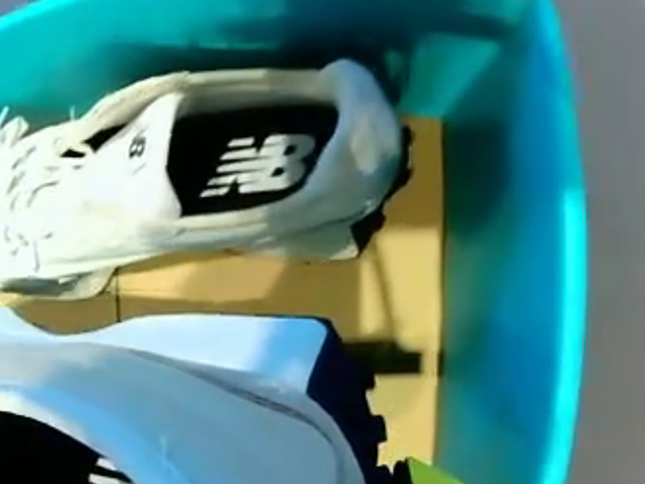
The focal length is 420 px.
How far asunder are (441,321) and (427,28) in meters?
0.170

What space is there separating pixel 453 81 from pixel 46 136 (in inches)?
8.43

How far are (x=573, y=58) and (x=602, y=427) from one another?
299 mm

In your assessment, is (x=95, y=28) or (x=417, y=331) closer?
(x=95, y=28)

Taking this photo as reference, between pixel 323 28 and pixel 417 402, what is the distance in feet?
0.716

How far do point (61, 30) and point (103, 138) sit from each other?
0.058m

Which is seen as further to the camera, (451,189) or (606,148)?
(606,148)

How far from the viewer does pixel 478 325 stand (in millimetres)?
188

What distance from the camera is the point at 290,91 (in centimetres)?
17.5

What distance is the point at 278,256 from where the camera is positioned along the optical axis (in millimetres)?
240

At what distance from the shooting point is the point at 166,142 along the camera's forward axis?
0.488ft

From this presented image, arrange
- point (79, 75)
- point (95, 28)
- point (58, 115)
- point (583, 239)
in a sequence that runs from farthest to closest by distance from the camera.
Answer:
point (58, 115) → point (79, 75) → point (95, 28) → point (583, 239)

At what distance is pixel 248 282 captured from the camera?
9.90 inches

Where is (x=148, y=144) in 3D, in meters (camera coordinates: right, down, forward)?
(-0.068, -0.039, 0.150)

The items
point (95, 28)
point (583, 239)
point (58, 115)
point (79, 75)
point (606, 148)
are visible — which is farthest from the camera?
point (606, 148)

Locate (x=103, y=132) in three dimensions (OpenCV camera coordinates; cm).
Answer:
(-9.9, -5.2, 16.6)

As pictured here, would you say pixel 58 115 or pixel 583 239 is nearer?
pixel 583 239

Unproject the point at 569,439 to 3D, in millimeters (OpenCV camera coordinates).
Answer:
(83, 65, 111)

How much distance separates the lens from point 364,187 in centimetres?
15.8

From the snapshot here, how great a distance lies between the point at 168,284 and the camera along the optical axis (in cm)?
25.2

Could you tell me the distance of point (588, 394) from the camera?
0.250 metres

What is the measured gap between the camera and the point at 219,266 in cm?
25.2
